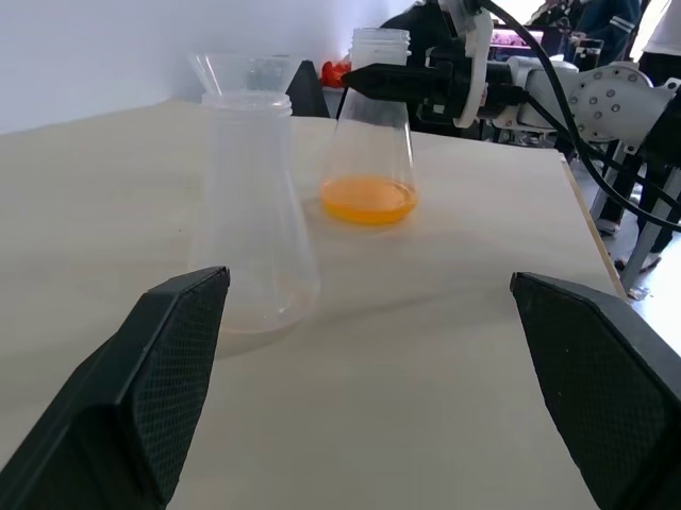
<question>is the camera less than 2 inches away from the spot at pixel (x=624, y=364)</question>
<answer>No</answer>
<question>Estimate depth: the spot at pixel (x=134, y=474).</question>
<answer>2.4 inches</answer>
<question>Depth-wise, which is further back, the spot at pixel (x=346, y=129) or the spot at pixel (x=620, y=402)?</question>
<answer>The spot at pixel (x=346, y=129)</answer>
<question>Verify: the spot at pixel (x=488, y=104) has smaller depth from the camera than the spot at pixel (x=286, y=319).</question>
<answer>No</answer>
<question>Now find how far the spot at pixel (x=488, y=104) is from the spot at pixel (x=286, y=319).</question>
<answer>9.0 inches</answer>
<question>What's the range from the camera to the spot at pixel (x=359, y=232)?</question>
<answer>16.0 inches</answer>
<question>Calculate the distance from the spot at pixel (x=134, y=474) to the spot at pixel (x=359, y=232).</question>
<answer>13.9 inches</answer>
